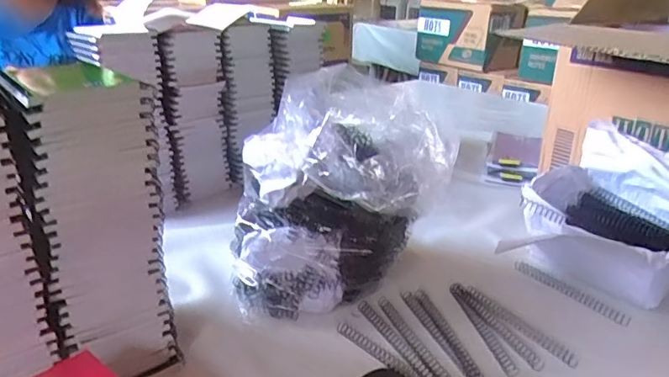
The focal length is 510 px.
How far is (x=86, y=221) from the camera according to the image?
1.352 ft

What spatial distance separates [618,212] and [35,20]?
1.222 metres

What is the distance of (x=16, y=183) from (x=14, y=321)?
0.115 metres

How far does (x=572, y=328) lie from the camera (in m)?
0.548

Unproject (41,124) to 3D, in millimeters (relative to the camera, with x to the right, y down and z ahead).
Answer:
(-213, -47, 373)

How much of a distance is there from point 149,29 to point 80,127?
39.9 cm

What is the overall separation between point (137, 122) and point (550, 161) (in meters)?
0.624

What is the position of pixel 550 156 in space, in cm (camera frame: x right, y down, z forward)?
(33.4, -4.9, 78.9)

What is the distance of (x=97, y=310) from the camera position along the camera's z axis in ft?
1.464

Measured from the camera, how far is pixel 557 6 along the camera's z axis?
1834 mm

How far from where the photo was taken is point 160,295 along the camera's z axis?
0.474 metres

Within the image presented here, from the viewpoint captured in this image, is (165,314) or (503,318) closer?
(165,314)

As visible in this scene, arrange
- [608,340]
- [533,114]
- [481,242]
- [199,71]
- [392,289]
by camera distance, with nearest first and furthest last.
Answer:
[608,340] → [392,289] → [481,242] → [199,71] → [533,114]

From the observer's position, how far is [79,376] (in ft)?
1.279

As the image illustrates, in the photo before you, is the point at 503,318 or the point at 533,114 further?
the point at 533,114

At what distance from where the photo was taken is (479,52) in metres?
2.082

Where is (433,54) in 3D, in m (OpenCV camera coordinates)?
(0.435, -0.591, 2.257)

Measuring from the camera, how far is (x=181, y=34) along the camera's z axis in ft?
2.503

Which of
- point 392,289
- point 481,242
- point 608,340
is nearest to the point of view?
point 608,340

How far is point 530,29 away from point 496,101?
676mm

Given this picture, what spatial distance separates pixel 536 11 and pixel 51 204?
75.22 inches

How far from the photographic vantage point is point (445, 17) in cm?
216.4
